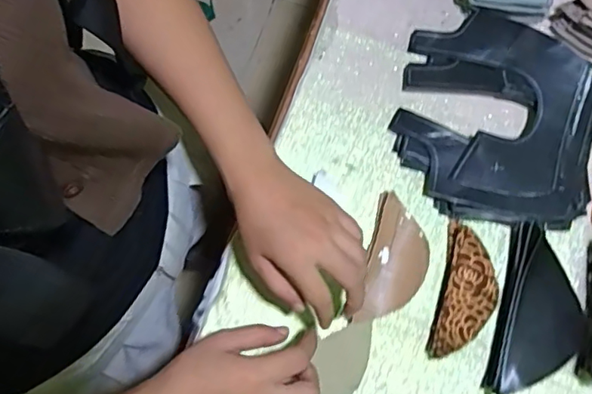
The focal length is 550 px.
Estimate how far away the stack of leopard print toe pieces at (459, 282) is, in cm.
50.2
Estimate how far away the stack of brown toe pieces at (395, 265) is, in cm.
51.2
